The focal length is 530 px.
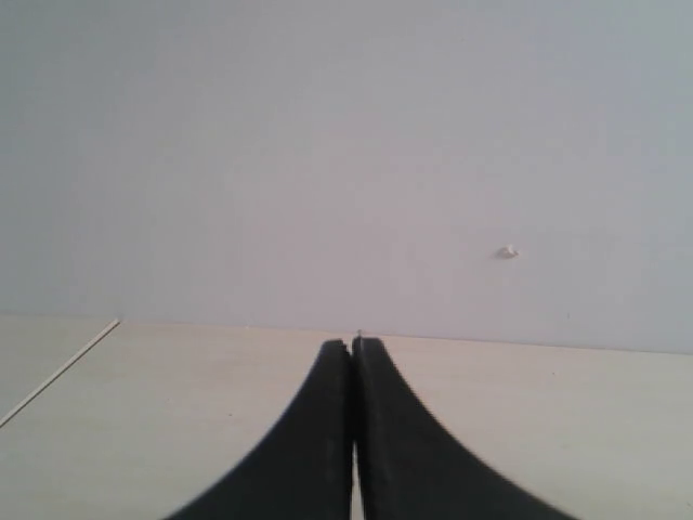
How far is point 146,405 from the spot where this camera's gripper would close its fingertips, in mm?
509

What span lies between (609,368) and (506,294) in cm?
14.5

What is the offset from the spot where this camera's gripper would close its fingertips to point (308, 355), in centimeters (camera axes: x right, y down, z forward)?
(-4.7, 11.9, 54.9)

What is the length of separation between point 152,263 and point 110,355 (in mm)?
128

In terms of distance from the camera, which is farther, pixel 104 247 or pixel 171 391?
pixel 104 247

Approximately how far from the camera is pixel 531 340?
27.75 inches

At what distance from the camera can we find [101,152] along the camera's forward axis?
0.67 meters

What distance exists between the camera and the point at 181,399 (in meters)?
0.57

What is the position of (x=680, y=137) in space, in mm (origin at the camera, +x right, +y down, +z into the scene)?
(372, -110, 597)

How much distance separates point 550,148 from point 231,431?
46.1 cm

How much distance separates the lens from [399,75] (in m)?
0.60

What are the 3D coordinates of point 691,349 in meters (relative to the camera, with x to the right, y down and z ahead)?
(0.442, 0.145, 0.686)

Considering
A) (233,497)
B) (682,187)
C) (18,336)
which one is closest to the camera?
(233,497)

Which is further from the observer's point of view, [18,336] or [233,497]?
[18,336]

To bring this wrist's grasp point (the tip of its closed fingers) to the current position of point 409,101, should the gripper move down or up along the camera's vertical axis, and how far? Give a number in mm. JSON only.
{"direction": "up", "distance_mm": 186}

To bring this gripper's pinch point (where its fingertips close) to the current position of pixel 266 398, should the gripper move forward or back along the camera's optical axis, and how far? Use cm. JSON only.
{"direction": "forward", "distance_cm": 45.5}

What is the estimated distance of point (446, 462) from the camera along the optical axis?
7.0 cm

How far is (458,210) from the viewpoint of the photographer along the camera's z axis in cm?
65.3

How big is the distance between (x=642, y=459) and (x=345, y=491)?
52.3cm

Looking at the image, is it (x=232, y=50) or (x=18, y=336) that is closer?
(x=232, y=50)

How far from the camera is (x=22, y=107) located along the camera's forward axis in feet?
2.17

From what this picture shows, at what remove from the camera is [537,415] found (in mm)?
552

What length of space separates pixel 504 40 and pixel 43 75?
1.761ft

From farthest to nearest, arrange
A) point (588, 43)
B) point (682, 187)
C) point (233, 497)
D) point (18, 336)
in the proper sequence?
point (18, 336) → point (682, 187) → point (588, 43) → point (233, 497)

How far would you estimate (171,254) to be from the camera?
71.4 centimetres

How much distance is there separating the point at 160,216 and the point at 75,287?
17.5 cm

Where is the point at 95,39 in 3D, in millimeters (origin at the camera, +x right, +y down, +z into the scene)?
(-288, -228, 624)
